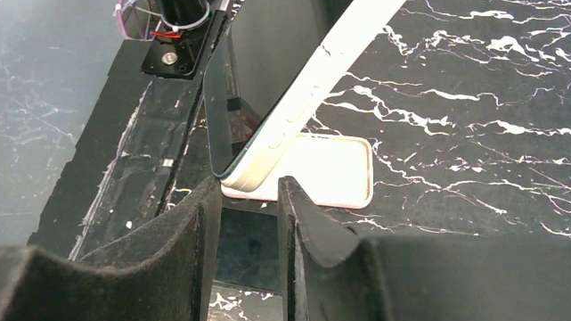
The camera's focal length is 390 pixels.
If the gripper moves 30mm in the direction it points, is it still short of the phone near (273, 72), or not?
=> No
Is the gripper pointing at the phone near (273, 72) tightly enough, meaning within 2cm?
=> No
